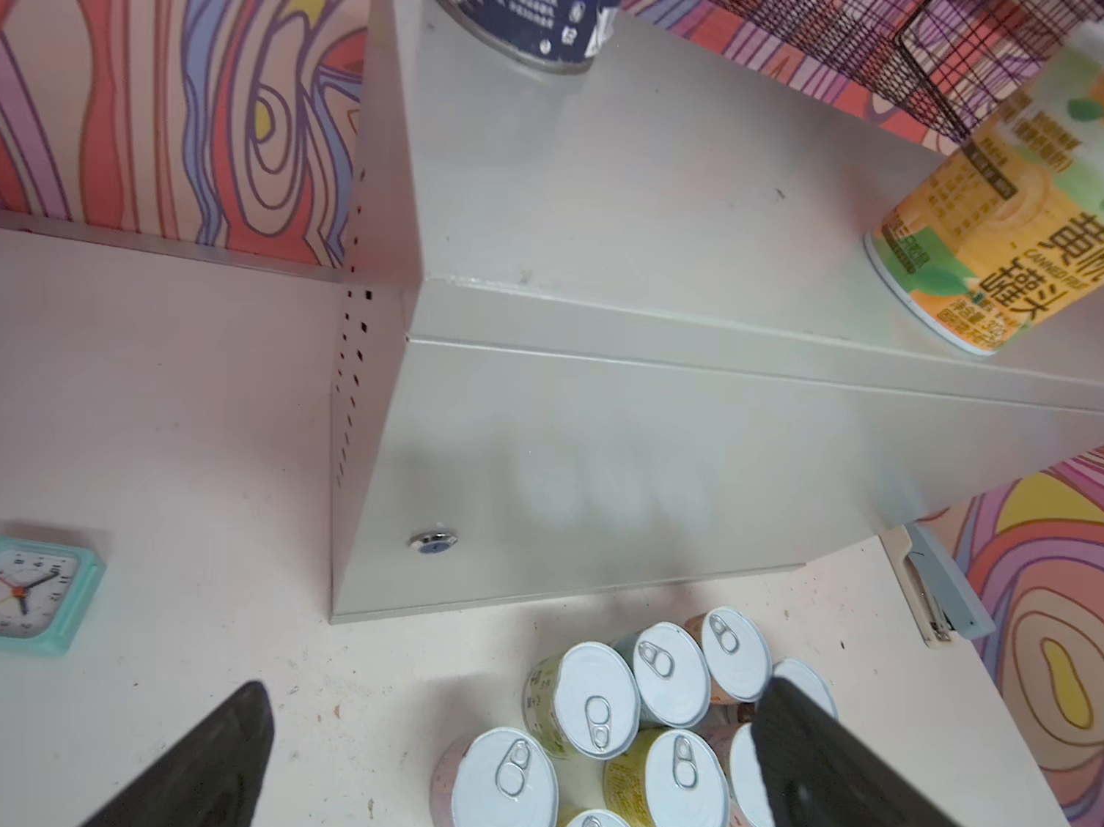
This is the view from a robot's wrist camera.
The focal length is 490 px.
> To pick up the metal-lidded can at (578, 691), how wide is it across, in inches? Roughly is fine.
4in
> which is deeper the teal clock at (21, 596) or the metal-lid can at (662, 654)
the metal-lid can
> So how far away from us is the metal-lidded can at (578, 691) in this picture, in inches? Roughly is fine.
15in
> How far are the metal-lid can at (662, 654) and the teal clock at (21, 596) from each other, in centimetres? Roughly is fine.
45cm
